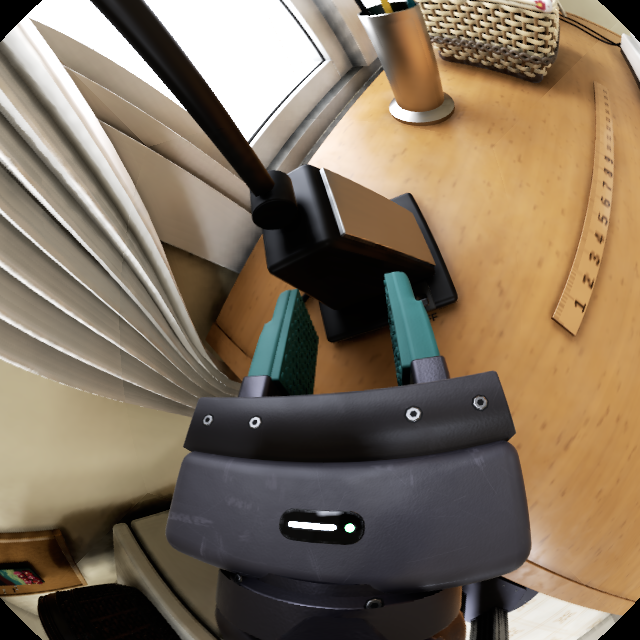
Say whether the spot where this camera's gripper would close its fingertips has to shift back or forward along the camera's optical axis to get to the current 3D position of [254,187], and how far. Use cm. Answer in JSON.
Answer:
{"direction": "back", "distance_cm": 2.5}

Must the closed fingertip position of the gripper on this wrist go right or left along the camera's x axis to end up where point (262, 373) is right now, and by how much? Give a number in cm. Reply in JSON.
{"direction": "left", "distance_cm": 3.5}

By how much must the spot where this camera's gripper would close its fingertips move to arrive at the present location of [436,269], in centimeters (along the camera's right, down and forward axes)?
(8.0, -3.6, 5.9)

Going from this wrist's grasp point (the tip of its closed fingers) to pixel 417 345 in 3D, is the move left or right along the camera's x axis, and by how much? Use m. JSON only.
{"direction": "right", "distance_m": 0.017}

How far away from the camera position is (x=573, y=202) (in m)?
0.139

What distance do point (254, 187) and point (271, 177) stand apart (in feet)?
0.048

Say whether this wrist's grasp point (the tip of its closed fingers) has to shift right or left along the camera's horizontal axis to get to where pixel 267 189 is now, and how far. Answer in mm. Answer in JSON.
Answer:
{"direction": "left", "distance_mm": 39}

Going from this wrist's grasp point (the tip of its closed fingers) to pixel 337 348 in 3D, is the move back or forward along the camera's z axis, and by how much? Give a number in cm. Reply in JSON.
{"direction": "forward", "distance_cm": 10.2}

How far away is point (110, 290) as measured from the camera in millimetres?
161

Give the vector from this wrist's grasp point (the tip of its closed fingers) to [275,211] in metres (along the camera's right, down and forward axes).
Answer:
(-0.036, -0.048, -0.013)

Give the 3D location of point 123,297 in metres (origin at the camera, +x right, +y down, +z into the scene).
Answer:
(-0.176, -0.020, 0.181)

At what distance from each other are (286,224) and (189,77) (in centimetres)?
8.9

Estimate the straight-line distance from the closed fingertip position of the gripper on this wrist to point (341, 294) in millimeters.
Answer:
58

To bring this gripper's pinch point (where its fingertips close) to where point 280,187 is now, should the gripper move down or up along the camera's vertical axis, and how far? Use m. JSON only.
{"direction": "up", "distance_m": 0.060}

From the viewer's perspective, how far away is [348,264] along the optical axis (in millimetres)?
143

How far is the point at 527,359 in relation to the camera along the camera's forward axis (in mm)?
154

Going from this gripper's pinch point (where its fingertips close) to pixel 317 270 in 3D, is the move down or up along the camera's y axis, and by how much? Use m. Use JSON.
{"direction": "up", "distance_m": 0.023}

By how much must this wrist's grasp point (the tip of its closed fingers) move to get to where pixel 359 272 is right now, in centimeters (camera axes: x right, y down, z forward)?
(1.0, -2.4, 2.6)

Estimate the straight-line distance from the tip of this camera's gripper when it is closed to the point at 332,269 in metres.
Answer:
0.029
